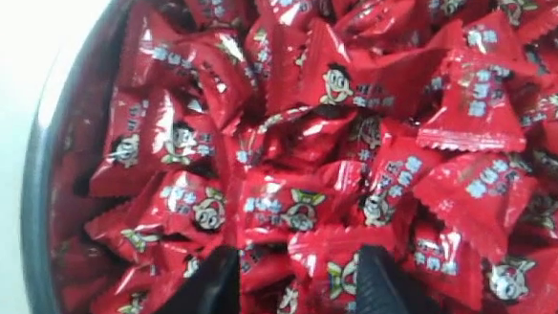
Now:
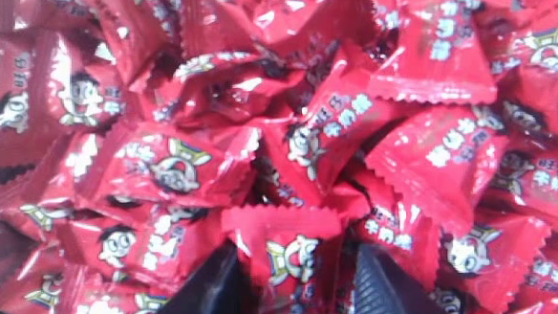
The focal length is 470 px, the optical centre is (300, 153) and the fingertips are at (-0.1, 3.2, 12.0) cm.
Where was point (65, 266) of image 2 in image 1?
[152, 284]
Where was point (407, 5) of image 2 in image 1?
[449, 74]
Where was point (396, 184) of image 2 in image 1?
[438, 212]
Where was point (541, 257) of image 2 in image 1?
out of view
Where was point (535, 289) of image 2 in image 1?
out of view
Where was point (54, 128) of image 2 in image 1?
[154, 166]
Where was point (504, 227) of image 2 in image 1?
[539, 257]
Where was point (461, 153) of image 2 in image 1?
[495, 187]
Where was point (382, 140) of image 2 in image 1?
[428, 174]
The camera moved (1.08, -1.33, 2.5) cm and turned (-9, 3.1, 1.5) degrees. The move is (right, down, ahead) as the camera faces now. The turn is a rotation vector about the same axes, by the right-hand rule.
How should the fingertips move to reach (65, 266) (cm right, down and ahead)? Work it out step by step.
In image 1: (152, 284)
Lens distortion: small
With the camera's turn undone = (152, 284) rotated by (9, -3.1, -1.5) degrees = (131, 213)
Shift in x = 131 - 65 = 66 px
Pixels from centre = 131 - 300 = -169 px
Depth = (focal length · move right - pixels from centre · move ahead) / shift = (470 · 1.08 - (-169) · 2.5) / 66 = (507.6 - (-422.5)) / 66 = 930.1 / 66 = 14.1 cm
Right of the camera = (x - centre x) · depth / focal length = (65 - 300) · 14.1 / 470 = -7.0 cm
Down from the camera = (y - centre y) · depth / focal length = (266 - 153) · 14.1 / 470 = 3.4 cm
Offset = (right, down, depth) - fingertips = (-7.0, 3.4, 14.1) - (-0.1, 3.2, 12.0) = (-6.9, 0.2, 2.1) cm
Would the fingertips close on that exact spot? no
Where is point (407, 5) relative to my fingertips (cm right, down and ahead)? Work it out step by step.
In image 1: (449, 74)
Lens distortion: small
With the camera's turn undone = (449, 74) rotated by (9, -3.1, -1.5) degrees = (424, -6)
Shift in x = 424 - 407 = 17 px
Pixels from centre = 424 - 300 = 124 px
Depth = (focal length · move right - pixels from centre · move ahead) / shift = (470 · 1.08 - 124 · 2.5) / 17 = (507.6 - 310) / 17 = 197.6 / 17 = 11.6 cm
Right of the camera = (x - centre x) · depth / focal length = (407 - 300) · 11.6 / 470 = 2.6 cm
Down from the camera = (y - centre y) · depth / focal length = (5 - 153) · 11.6 / 470 = -3.7 cm
Offset = (right, down, depth) - fingertips = (2.6, -3.7, 11.6) - (-0.1, 3.2, 12.0) = (2.7, -6.9, -0.4) cm
Would the fingertips close on that exact spot? no
